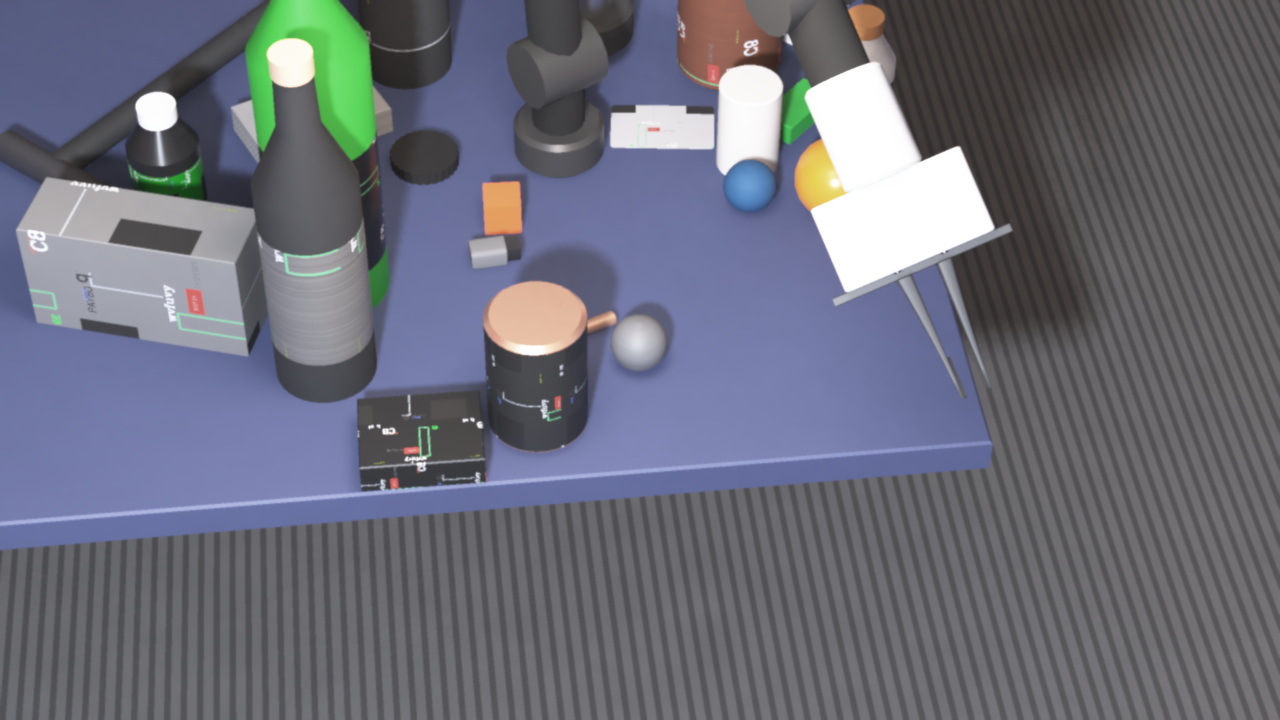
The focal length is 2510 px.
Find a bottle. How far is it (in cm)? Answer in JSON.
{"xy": [165, 151], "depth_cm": 192.8}
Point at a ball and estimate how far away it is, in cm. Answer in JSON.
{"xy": [749, 186], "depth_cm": 199.3}
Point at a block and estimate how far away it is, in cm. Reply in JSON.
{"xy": [502, 208], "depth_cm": 198.4}
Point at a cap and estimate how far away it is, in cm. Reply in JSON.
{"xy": [424, 157], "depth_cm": 205.1}
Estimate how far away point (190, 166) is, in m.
1.946
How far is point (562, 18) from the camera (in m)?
1.958
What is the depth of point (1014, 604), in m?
2.566
